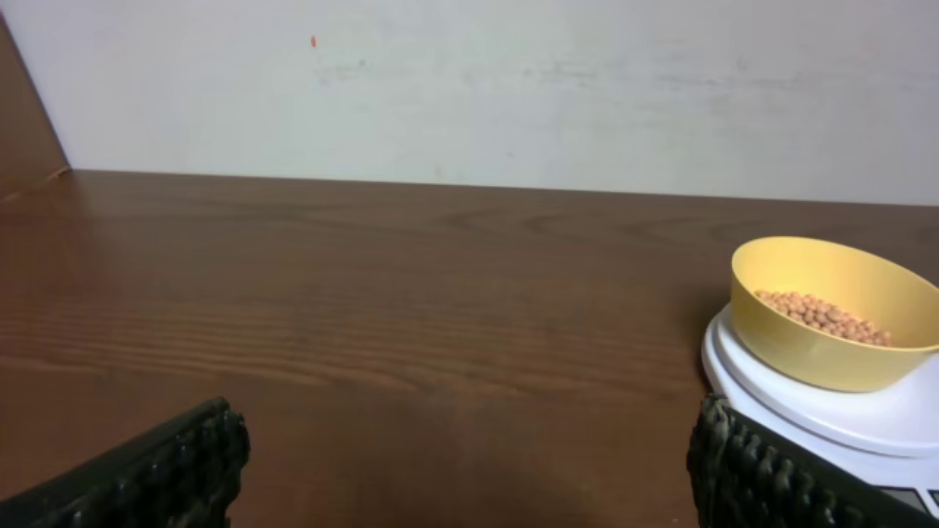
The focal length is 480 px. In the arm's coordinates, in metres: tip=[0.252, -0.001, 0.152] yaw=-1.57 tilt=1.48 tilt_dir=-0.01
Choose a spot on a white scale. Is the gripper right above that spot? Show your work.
White scale: pixel (869, 431)
Going straight down, the gripper lands: below the picture
Offset right in the picture ≈ 0.219 m
Offset up in the picture ≈ 0.108 m
Picture right, in the arm's axes = (cos(yaw), sin(yaw)) = (cos(-1.57), sin(-1.57)) = (0.001, -1.000)
Picture up, in the arm's axes = (-sin(yaw), cos(yaw)) = (1.000, 0.001)
Move = offset right × picture right + offset up × picture up = 0.219 × (0.001, -1.000) + 0.108 × (1.000, 0.001) = (0.108, -0.219) m
New position = tip + move = (0.252, -0.001) + (0.108, -0.219) = (0.360, -0.220) m
Length of the move = √(0.108² + (-0.219)²) = 0.244 m
Lined up (within 0.02 m)? 0.244 ≥ 0.02, so no
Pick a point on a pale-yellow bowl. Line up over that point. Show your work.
Pale-yellow bowl: pixel (829, 270)
Going straight down, the gripper lands: below the picture
Offset right in the picture ≈ 0.256 m
Offset up in the picture ≈ 0.220 m
Picture right, in the arm's axes = (cos(yaw), sin(yaw)) = (cos(-1.57), sin(-1.57)) = (0.001, -1.000)
Picture up, in the arm's axes = (-sin(yaw), cos(yaw)) = (1.000, 0.001)
Move = offset right × picture right + offset up × picture up = 0.256 × (0.001, -1.000) + 0.220 × (1.000, 0.001) = (0.220, -0.256) m
New position = tip + move = (0.252, -0.001) + (0.220, -0.256) = (0.472, -0.257) m
Length of the move = √(0.220² + (-0.256)²) = 0.338 m
Lined up before moving (within 0.02 m)? 0.338 ≥ 0.02, so no
